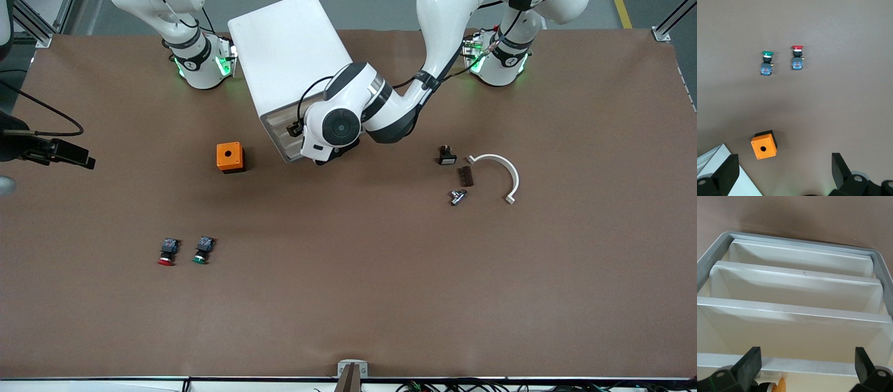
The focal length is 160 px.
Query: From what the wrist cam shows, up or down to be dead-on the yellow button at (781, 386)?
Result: Going by the hand-eye camera, the hand must shift toward the yellow button at (781, 386) down.
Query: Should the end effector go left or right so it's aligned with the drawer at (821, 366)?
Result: To center on the drawer at (821, 366), the arm must translate right.
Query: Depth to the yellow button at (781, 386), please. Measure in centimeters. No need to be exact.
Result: The yellow button at (781, 386) is at a depth of 17cm.
